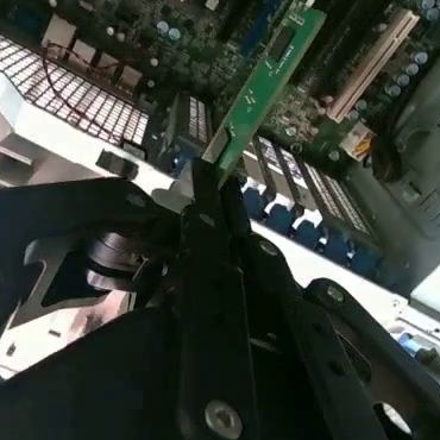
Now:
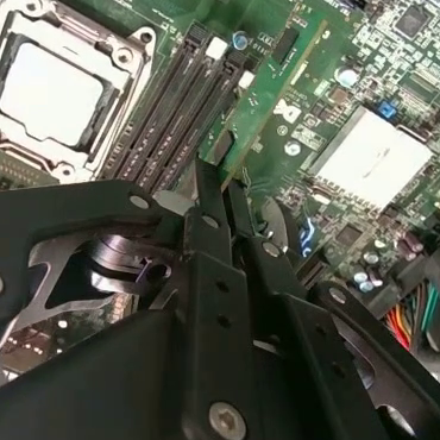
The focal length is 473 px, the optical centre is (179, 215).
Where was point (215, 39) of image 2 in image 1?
out of view
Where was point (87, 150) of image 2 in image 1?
out of view
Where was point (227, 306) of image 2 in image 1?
on the gripper
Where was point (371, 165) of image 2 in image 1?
out of view
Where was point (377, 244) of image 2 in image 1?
out of view
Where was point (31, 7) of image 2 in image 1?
out of view
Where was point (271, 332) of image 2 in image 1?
on the gripper
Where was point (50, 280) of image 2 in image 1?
on the gripper
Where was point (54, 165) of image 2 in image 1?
out of view
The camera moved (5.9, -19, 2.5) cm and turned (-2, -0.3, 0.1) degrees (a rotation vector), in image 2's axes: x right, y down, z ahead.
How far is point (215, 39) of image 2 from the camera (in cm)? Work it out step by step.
In image 1: out of view, so can't triangulate
Depth by eye ≈ 20.5 cm
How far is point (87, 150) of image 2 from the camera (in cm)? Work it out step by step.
In image 1: out of view, so can't triangulate
Depth by eye ≈ 24.7 cm
